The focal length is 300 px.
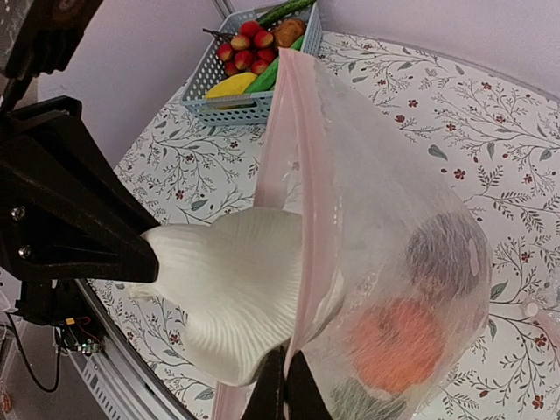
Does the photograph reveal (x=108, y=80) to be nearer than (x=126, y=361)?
No

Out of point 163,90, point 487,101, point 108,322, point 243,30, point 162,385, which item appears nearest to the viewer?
point 162,385

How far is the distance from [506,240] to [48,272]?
0.430 meters

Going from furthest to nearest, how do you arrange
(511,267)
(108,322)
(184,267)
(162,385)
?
(108,322)
(162,385)
(511,267)
(184,267)

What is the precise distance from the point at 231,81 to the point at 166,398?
51.7 cm

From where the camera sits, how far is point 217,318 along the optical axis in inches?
3.83

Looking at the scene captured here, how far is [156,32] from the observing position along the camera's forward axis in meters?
0.575

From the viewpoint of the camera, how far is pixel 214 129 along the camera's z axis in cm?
53.5

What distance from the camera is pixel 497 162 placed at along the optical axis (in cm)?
33.9

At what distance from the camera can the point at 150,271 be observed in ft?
0.341

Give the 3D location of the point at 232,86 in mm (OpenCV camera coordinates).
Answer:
(-84, -210, 480)

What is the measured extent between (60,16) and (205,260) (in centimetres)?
10.4

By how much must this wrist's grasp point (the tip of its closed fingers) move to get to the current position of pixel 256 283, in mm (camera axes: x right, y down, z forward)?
(-10, -27, 6)

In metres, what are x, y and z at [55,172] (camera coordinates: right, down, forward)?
(-0.083, -0.013, 0.088)

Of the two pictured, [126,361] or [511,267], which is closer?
[511,267]

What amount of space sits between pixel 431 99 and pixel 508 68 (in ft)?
0.616

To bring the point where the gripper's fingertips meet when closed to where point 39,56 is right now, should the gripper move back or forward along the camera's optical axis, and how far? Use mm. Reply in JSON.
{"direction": "back", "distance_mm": 21}

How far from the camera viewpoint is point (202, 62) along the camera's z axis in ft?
1.668

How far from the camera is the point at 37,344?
18.45 inches

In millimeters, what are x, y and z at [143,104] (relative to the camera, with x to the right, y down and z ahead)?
(-334, -252, 640)

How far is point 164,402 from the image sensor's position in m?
0.345

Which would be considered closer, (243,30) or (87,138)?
(87,138)

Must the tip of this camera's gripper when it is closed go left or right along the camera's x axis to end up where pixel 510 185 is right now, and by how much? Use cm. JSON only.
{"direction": "right", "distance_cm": 30.9}

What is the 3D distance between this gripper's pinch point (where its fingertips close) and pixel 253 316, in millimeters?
20

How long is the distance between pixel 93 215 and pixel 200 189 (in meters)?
0.396

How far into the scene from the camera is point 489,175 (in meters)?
0.337

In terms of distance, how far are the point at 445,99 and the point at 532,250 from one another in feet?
0.872
